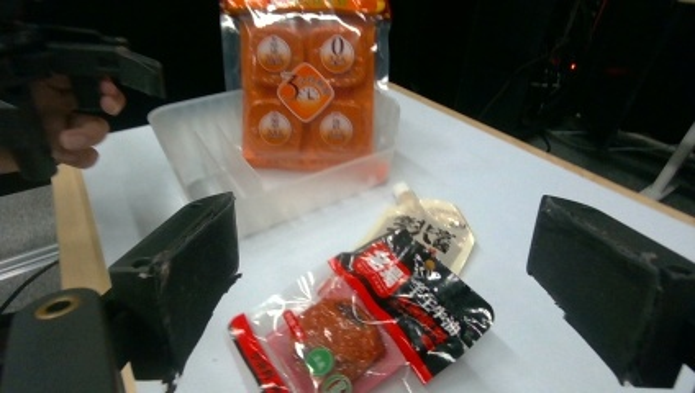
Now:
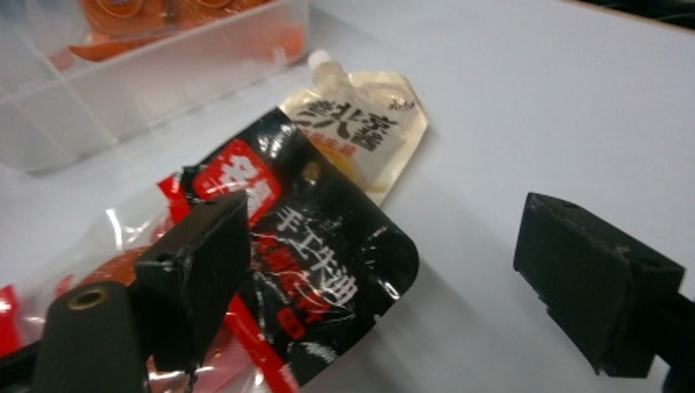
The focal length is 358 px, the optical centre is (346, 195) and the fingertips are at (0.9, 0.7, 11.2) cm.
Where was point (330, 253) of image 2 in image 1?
[442, 309]
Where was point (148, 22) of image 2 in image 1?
[288, 149]
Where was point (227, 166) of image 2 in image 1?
[371, 255]
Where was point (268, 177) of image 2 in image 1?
[399, 264]
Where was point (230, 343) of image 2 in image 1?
[394, 351]
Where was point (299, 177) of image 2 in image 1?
[420, 267]
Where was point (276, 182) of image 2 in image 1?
[405, 268]
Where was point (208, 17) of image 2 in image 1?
[324, 151]
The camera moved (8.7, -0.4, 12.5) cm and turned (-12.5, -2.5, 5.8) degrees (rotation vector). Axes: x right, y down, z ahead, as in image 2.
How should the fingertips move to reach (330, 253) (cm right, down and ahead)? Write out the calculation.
Match in image 1: (442, 309)
Lens distortion: small
With the camera's turn undone = (442, 309) rotated by (12.5, 2.5, -5.8) degrees = (462, 218)
Disparity in x = 462 − 330 = 132 px
Pixels from centre = 462 − 346 = 116 px
Depth = (focal length × move right − pixels from centre × move ahead) ÷ disparity = (358 × 8.7 − 116 × 12.5) ÷ 132 = (3114.6 − 1450) ÷ 132 = 1664.6 ÷ 132 = 12.6 cm
Right of the camera = (x − centre x) × depth ÷ focal length = (330 − 346) × 12.6 ÷ 358 = -0.6 cm
Down from the camera = (y − centre y) × depth ÷ focal length = (253 − 195) × 12.6 ÷ 358 = 2.0 cm
From the fingertips = (right, down, depth) − fingertips = (-0.6, 2.0, 12.6) − (0.9, 0.7, 11.2) = (-1.5, 1.3, 1.4) cm
Between the fingers? maybe
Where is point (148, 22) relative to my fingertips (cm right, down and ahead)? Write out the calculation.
Match in image 1: (288, 149)
Lens distortion: small
With the camera's turn undone = (288, 149) rotated by (12.5, 2.5, -5.8) degrees = (293, 72)
Disparity in x = 293 − 148 = 145 px
Pixels from centre = 293 − 346 = -53 px
Depth = (focal length × move right − pixels from centre × move ahead) ÷ disparity = (358 × 8.7 − (-53) × 12.5) ÷ 145 = (3114.6 − (-662.5)) ÷ 145 = 3777.1 ÷ 145 = 26.0 cm
Right of the camera ≈ -14.6 cm
Down from the camera ≈ -12.8 cm
From the fingertips = (right, down, depth) − fingertips = (-14.6, -12.8, 26.0) − (0.9, 0.7, 11.2) = (-15.5, -13.5, 14.8) cm
Between the fingers? no
